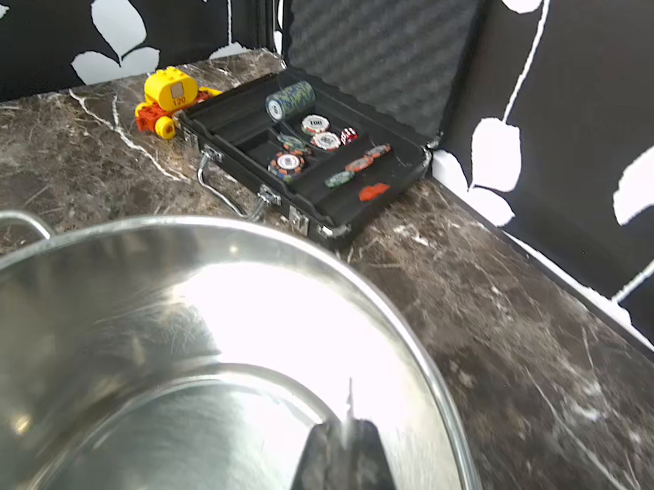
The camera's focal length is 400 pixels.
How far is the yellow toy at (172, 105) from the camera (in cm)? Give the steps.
Physical span ≈ 8.8 cm
Edges: (157, 134), (189, 75)
Span in pixels = √((189 - 157)² + (134 - 75)²) = 67 px
Depth = focal length · physical span / span in pixels = 400 · 8.8 / 67 = 52.5 cm
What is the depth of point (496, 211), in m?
0.533
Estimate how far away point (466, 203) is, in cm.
56.6
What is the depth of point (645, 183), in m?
0.386
